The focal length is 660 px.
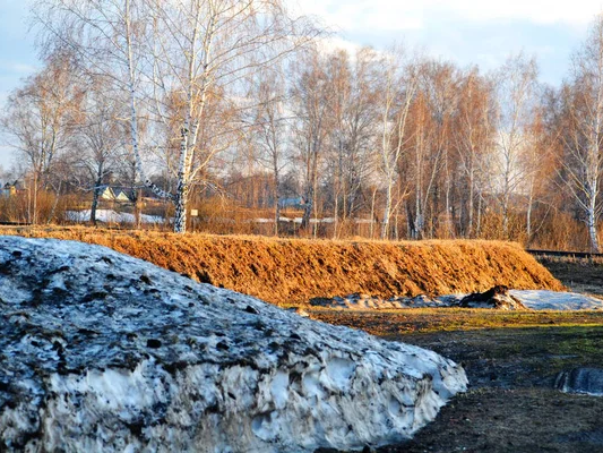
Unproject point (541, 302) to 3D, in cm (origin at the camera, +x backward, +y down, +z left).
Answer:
(-1712, 200, -627)

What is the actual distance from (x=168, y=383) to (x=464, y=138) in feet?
119

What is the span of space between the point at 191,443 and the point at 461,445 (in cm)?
197

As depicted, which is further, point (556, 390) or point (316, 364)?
point (556, 390)

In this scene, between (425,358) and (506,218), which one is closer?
(425,358)

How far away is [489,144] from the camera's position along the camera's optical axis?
1443 inches

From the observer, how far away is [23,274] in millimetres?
5849

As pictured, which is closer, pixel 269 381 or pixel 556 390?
pixel 269 381

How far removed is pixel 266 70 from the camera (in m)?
18.1

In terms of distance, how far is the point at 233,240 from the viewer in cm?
1718

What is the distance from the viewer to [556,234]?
116ft

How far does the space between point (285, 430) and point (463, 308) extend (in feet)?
37.2

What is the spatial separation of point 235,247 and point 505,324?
25.5ft

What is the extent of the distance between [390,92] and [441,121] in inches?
373

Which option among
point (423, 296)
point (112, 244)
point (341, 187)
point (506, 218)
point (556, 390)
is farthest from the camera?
point (341, 187)

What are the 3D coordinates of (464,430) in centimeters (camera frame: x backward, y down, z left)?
(-519, 162, -129)

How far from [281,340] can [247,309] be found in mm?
976

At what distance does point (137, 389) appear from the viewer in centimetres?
436

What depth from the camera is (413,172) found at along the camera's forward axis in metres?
39.7

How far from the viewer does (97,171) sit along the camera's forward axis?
1526 inches

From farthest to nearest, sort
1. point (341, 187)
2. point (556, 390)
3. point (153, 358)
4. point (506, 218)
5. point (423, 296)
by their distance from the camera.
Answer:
point (341, 187) → point (506, 218) → point (423, 296) → point (556, 390) → point (153, 358)

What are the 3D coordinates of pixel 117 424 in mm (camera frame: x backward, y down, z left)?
(-4105, 1228, 1147)

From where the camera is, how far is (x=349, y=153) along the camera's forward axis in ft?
125
